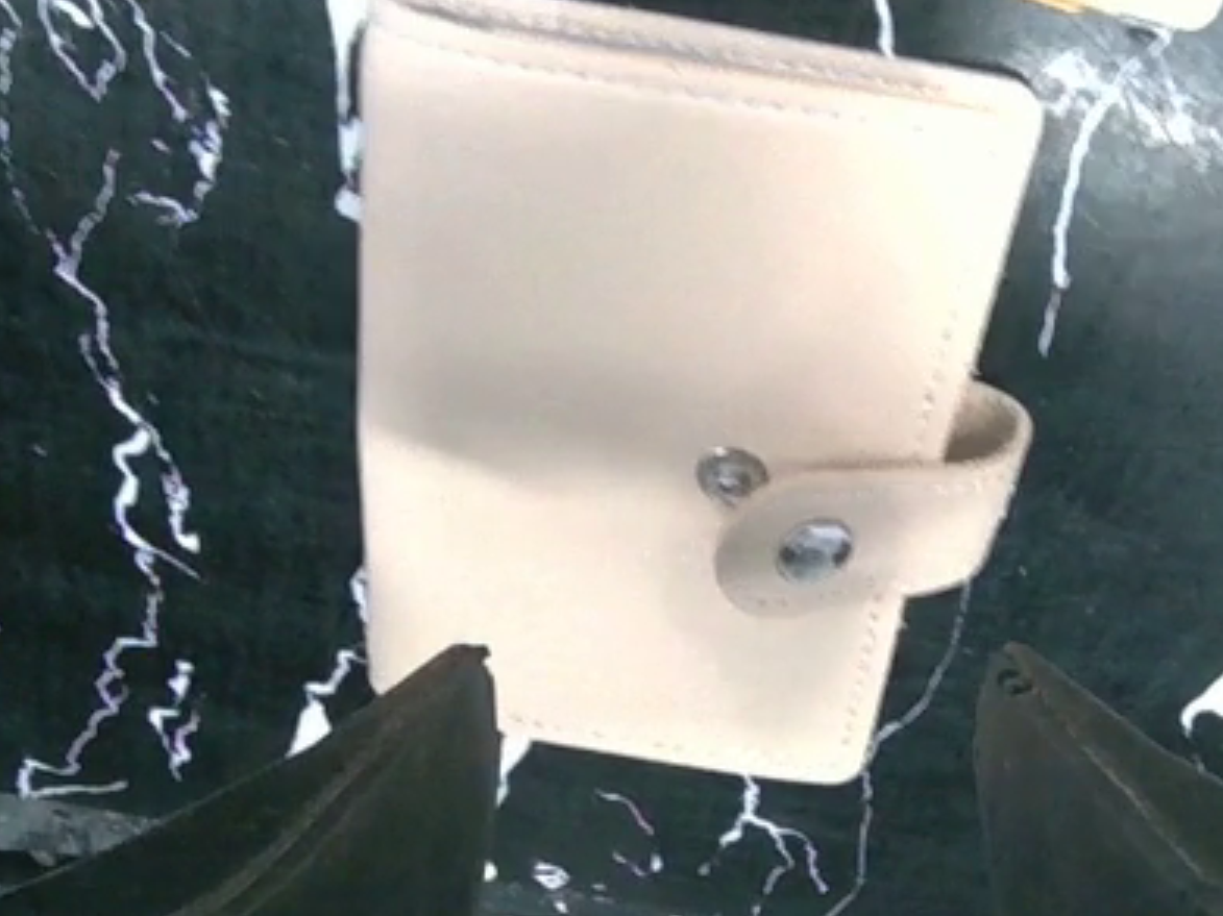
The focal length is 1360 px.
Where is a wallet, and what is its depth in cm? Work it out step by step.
Pixel: (695, 451)
Edges: (359, 344), (1028, 440)
Span in pixels = sqrt((1028 - 359)**2 + (440 - 344)**2) = 676 px
Actual span ~ 8.7 cm
Distance = focal length * actual span / span in pixels = 1360 * 8.7 / 676 = 17.5 cm
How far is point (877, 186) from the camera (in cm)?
15.2
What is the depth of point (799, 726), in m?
0.20
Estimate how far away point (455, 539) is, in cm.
18.5
